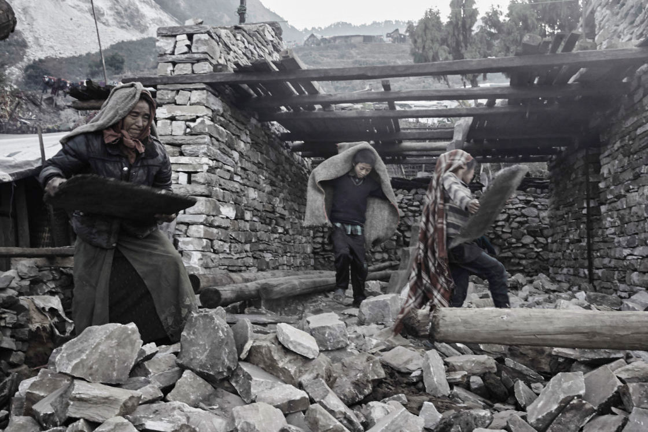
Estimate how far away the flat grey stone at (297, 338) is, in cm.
255.1
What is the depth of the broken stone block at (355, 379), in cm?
257.2
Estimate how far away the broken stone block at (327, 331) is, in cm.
299.6
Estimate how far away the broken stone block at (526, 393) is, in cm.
253.5
